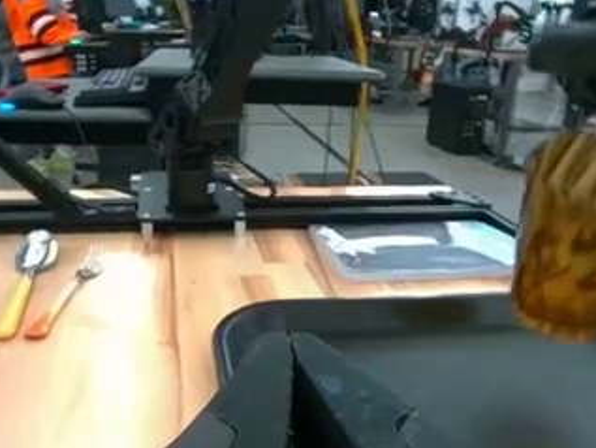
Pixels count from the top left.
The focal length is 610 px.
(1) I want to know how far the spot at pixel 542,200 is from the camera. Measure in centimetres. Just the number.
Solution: 41
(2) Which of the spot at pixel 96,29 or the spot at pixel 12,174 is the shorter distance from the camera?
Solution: spot at pixel 12,174
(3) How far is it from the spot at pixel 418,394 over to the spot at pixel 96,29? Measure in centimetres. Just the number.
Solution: 360
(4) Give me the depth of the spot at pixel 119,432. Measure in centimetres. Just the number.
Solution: 37
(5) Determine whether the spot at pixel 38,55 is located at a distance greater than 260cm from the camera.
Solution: Yes.
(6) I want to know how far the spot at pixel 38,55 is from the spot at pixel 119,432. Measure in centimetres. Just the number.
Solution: 352
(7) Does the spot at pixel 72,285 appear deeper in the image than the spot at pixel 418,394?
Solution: Yes.
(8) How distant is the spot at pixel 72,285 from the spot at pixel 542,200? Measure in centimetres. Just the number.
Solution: 40
